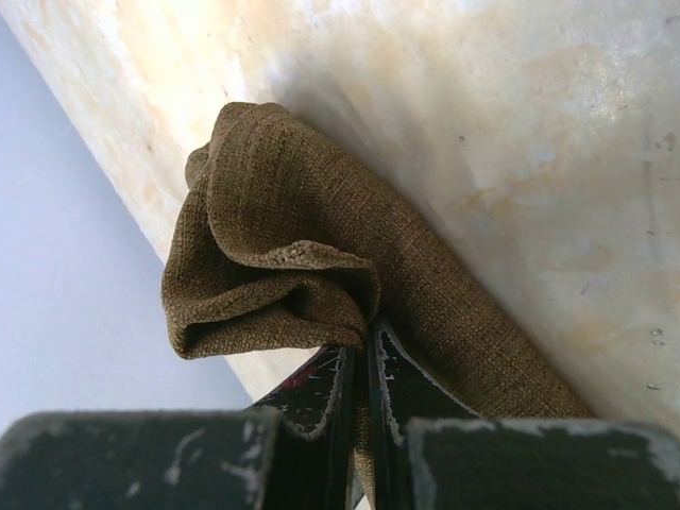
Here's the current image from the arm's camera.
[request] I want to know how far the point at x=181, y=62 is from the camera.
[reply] ~0.20 meters
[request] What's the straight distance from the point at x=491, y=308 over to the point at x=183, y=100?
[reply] ~0.18 meters
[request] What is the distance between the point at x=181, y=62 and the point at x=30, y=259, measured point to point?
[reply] ~0.45 meters
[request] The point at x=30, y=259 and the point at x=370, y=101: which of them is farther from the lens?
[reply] the point at x=30, y=259
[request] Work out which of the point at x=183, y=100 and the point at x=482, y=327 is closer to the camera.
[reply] the point at x=482, y=327
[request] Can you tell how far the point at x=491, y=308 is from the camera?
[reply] ~0.12 meters
